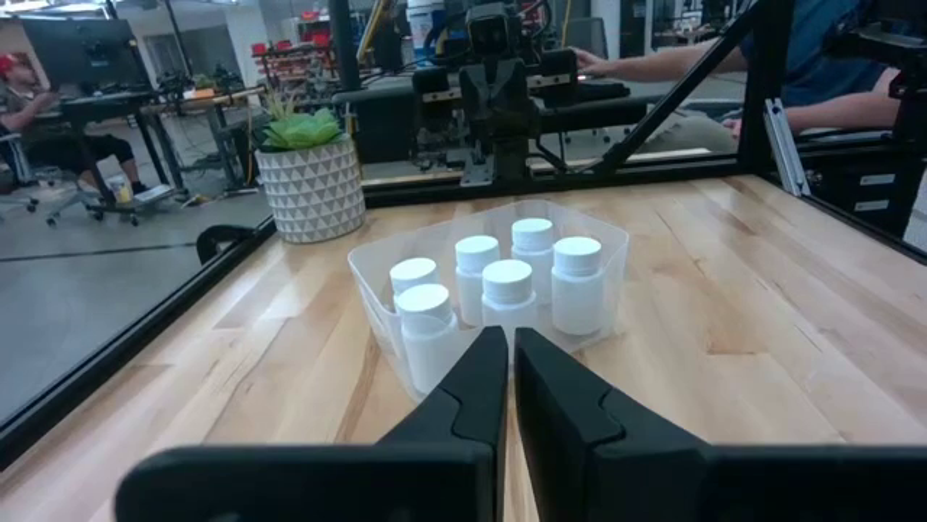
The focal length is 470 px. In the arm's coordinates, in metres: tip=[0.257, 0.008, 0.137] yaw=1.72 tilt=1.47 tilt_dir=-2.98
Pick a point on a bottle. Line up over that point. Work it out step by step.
Bottle: pixel (577, 276)
Where the gripper would land: below the image
Gap right in the image ~ 0.060 m
Gap up in the image ~ 0.219 m
Image right, in the arm's axes = (cos(yaw), sin(yaw)) = (cos(1.72), sin(1.72)) = (-0.149, 0.989)
Image up, in the arm's axes = (-sin(yaw), cos(yaw)) = (-0.989, -0.149)
Move = gap right * image right + gap up * image up = 0.060 * (-0.149, 0.989) + 0.219 * (-0.989, -0.149) = (-0.226, 0.027) m
Goal = tip + move = (0.257, 0.008) + (-0.226, 0.027) = (0.031, 0.035) m
Length of the move = sqrt((-0.226)**2 + 0.027**2) = 0.228 m
Already lined up (within 0.02 m)? 0.228 >= 0.02, so no
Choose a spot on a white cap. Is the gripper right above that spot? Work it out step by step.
White cap: pixel (507, 274)
Where the gripper would land: below the image
Gap right in the image ~ 0.008 m
Gap up in the image ~ 0.208 m
Image right, in the arm's axes = (cos(yaw), sin(yaw)) = (cos(1.72), sin(1.72)) = (-0.149, 0.989)
Image up, in the arm's axes = (-sin(yaw), cos(yaw)) = (-0.989, -0.149)
Move = gap right * image right + gap up * image up = 0.008 * (-0.149, 0.989) + 0.208 * (-0.989, -0.149) = (-0.207, -0.023) m
Goal = tip + move = (0.257, 0.008) + (-0.207, -0.023) = (0.050, -0.015) m
Length of the move = sqrt((-0.207)**2 + (-0.023)**2) = 0.208 m
Lined up (within 0.02 m)? 0.208 >= 0.02, so no
